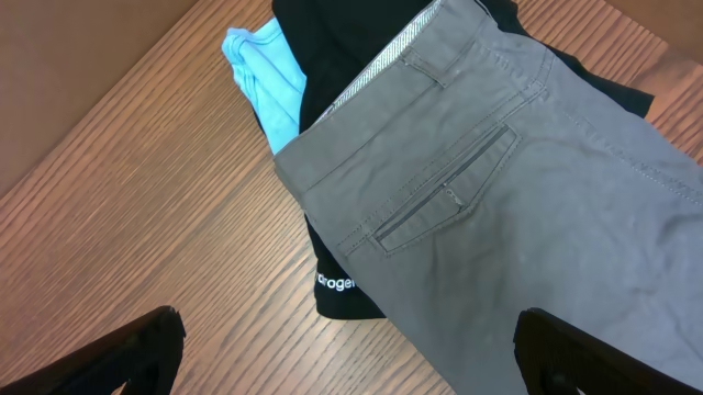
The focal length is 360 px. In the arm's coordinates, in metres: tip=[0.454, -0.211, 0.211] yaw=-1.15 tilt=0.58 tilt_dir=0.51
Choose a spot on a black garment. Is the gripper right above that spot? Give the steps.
Black garment: at (352, 291)
Going straight down, the gripper lands at: (363, 276)
Gap right in the picture ≈ -0.009 m
Gap up in the picture ≈ -0.013 m
Picture right, in the arm's axes = (cos(yaw), sin(yaw)) = (cos(-1.15), sin(-1.15)) = (0.408, -0.913)
Picture up, in the arm's axes = (-sin(yaw), cos(yaw)) = (0.913, 0.408)
Move = gap right × picture right + gap up × picture up = -0.009 × (0.408, -0.913) + (-0.013) × (0.913, 0.408) = (-0.016, 0.003) m
Target = tip + move = (0.454, -0.211) + (-0.016, 0.003) = (0.438, -0.208) m
Distance to move = √((-0.016)² + 0.003²) = 0.016 m
Lined up (within 0.02 m)? 0.016 < 0.02, so yes
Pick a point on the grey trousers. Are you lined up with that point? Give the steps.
Grey trousers: at (516, 198)
Going straight down, the gripper lands at: (363, 276)
Gap right in the picture ≈ 0.109 m
Gap up in the picture ≈ 0.056 m
Picture right, in the arm's axes = (cos(yaw), sin(yaw)) = (cos(-1.15), sin(-1.15)) = (0.408, -0.913)
Picture up, in the arm's axes = (-sin(yaw), cos(yaw)) = (0.913, 0.408)
Move = gap right × picture right + gap up × picture up = 0.109 × (0.408, -0.913) + 0.056 × (0.913, 0.408) = (0.096, -0.077) m
Target = tip + move = (0.454, -0.211) + (0.096, -0.077) = (0.550, -0.288) m
Distance to move = √(0.096² + (-0.077)²) = 0.123 m
Lined up (within 0.02 m)? 0.123 ≥ 0.02, so no
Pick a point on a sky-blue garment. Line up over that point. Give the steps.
Sky-blue garment: at (264, 81)
Going straight down, the gripper lands at: (363, 276)
Gap right in the picture ≈ -0.089 m
Gap up in the picture ≈ 0.169 m
Picture right, in the arm's axes = (cos(yaw), sin(yaw)) = (cos(-1.15), sin(-1.15)) = (0.408, -0.913)
Picture up, in the arm's axes = (-sin(yaw), cos(yaw)) = (0.913, 0.408)
Move = gap right × picture right + gap up × picture up = -0.089 × (0.408, -0.913) + 0.169 × (0.913, 0.408) = (0.118, 0.150) m
Target = tip + move = (0.454, -0.211) + (0.118, 0.150) = (0.572, -0.061) m
Distance to move = √(0.118² + 0.150²) = 0.191 m
Already lined up (within 0.02 m)? 0.191 ≥ 0.02, so no
